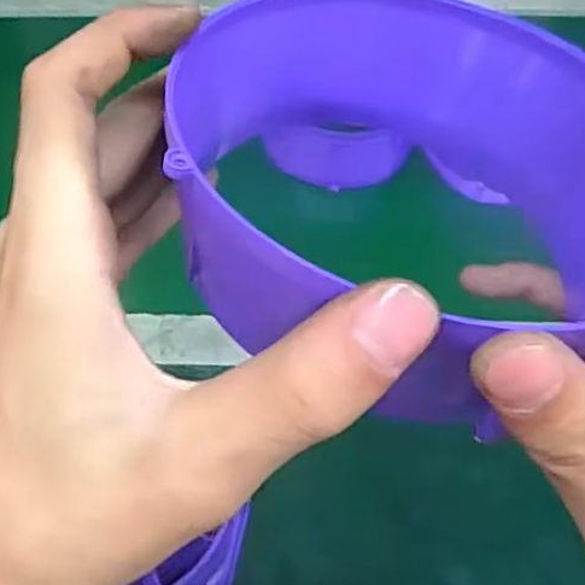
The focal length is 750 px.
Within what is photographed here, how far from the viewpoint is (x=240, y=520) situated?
41.1cm

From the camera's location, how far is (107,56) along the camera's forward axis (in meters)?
0.168

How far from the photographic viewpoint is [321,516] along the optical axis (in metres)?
0.407

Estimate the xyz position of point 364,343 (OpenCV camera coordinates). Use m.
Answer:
(0.012, 0.008, 0.139)

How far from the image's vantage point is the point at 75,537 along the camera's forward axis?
0.517 ft

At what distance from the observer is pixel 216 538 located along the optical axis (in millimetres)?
366

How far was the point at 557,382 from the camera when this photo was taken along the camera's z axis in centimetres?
15.0

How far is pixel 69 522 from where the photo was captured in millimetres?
158

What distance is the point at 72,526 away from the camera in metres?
0.158

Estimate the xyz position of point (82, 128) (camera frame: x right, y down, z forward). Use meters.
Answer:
(-0.049, -0.038, 0.163)

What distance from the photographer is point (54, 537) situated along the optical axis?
0.159 meters
